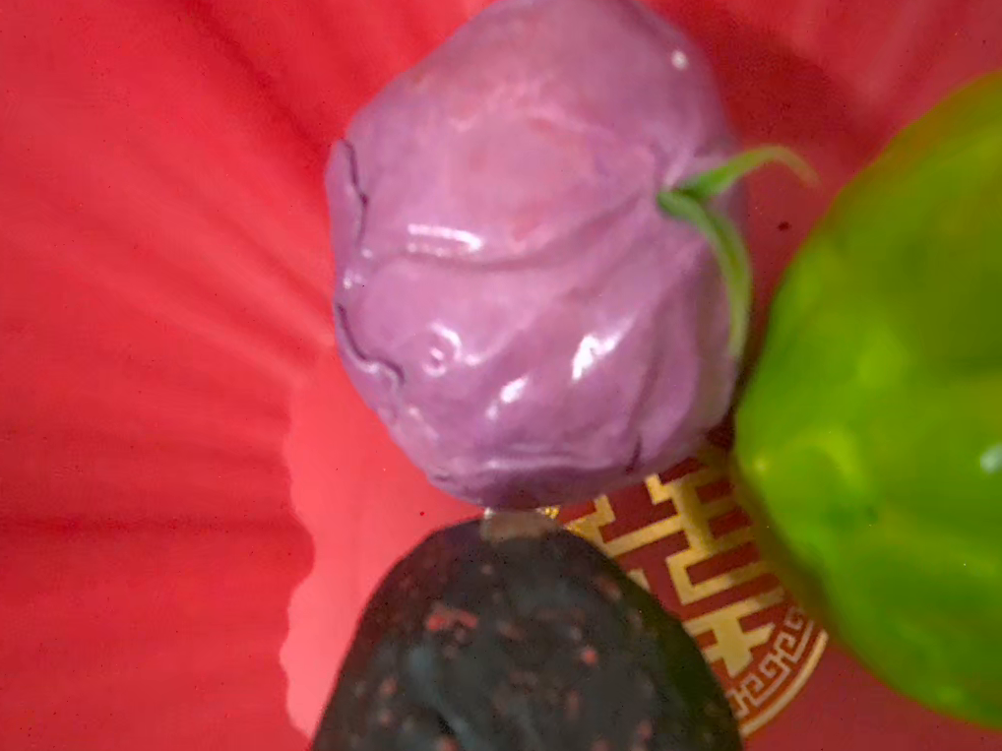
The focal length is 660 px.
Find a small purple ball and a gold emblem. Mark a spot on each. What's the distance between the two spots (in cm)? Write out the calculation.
Small purple ball: pixel (530, 298), depth ~ 6.2 cm
Gold emblem: pixel (673, 529), depth ~ 11.2 cm
Difference across the image ~ 3.7 cm
Depth difference = 11.2 - 6.2 = 5.0 cm
Distance = sqrt(difference across the image**2 + depth difference**2) = sqrt(3.7**2 + 5.0**2) = 6.2 cm
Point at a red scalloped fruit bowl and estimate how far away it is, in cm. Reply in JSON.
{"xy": [50, 500], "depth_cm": 10.1}
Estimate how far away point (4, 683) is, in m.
0.096
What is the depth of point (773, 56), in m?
0.105
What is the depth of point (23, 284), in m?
0.098
